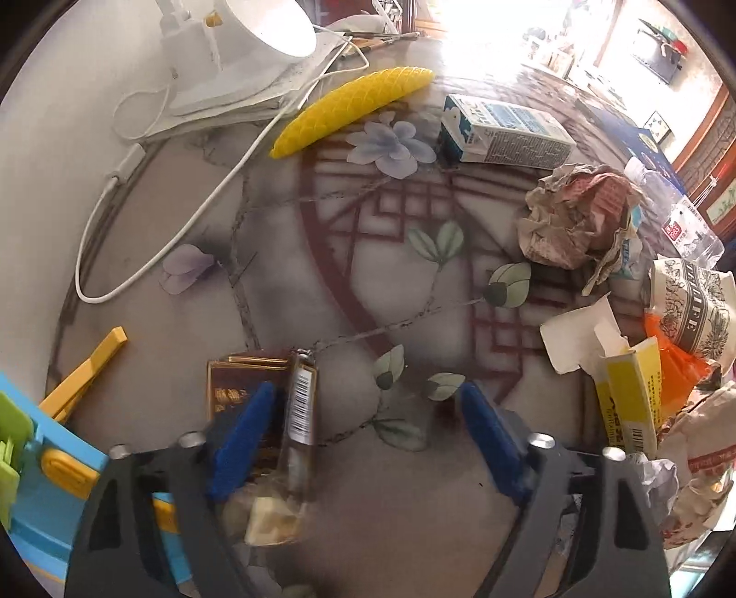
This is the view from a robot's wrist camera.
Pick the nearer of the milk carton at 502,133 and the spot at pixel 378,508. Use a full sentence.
In the depth comparison of the milk carton at 502,133 and the spot at pixel 378,508, the closer one is the spot at pixel 378,508.

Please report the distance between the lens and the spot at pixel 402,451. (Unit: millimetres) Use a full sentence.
The distance from the camera to the spot at pixel 402,451 is 120 millimetres.

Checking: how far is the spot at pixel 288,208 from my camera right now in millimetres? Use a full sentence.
The camera is separated from the spot at pixel 288,208 by 168 millimetres.

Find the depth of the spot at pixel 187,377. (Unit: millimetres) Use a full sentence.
In this image, the depth of the spot at pixel 187,377 is roughly 129 millimetres.

